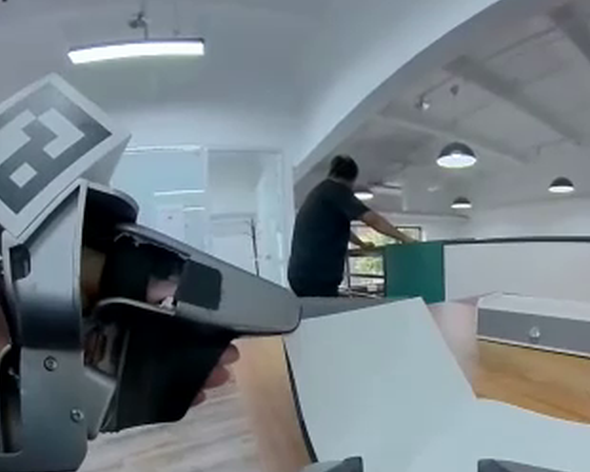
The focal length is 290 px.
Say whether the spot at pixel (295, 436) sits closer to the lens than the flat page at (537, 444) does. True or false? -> false
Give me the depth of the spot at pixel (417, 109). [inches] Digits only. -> 154.4
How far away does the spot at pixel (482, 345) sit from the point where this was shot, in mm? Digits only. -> 420
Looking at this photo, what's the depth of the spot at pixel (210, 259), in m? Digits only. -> 0.148
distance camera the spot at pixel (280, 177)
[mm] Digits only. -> 4004
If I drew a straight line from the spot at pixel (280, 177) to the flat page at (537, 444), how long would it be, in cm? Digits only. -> 398.8
